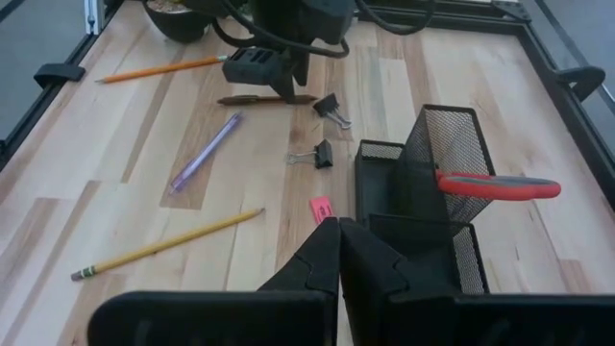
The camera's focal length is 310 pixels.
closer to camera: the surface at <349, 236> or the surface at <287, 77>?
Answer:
The surface at <349, 236> is nearer the lens.
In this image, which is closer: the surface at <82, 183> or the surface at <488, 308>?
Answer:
The surface at <488, 308>, by the look of it.
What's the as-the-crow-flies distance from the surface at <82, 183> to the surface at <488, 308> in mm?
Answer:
Just about 420 mm.
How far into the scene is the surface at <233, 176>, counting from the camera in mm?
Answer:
The surface at <233, 176> sits about 370 mm away.
